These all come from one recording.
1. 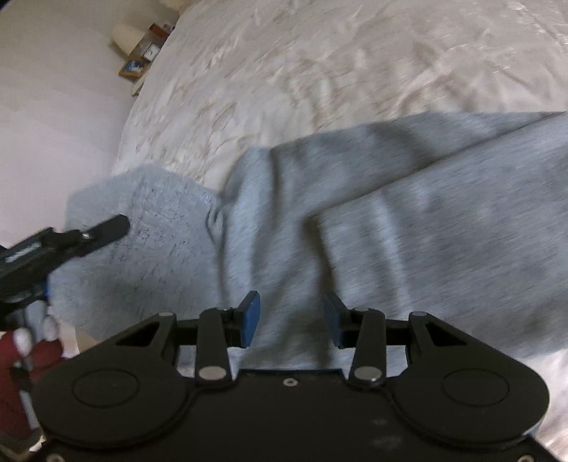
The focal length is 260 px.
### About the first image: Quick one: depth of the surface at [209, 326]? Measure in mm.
About 82 millimetres

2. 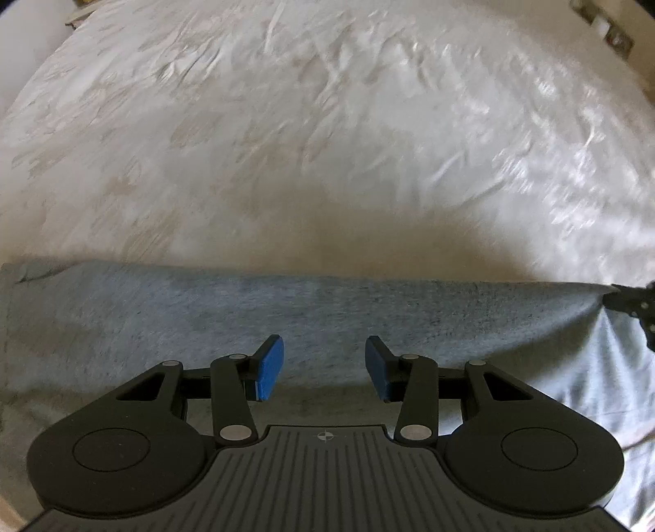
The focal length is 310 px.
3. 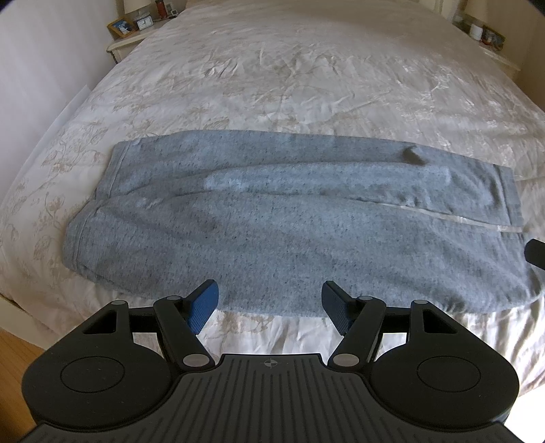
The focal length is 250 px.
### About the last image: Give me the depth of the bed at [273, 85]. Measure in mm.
About 512 millimetres

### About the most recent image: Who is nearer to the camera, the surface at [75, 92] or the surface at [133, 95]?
The surface at [133, 95]

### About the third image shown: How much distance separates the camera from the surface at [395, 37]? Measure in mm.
About 654 millimetres

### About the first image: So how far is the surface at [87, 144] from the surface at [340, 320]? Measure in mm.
About 1758 millimetres

